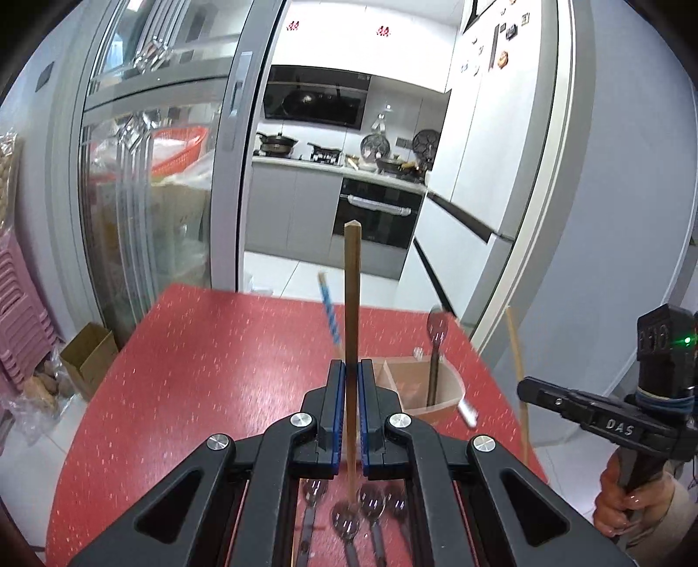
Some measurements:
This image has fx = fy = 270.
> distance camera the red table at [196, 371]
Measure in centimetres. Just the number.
38.5
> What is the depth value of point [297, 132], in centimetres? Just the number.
209.6
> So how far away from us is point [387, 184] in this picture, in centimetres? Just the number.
192.1
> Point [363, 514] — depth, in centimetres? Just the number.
24.0
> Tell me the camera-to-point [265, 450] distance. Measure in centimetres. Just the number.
6.3
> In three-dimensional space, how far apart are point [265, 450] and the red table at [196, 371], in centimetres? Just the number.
40.7
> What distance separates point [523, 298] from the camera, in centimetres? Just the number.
52.1
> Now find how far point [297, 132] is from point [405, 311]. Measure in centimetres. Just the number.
218.9
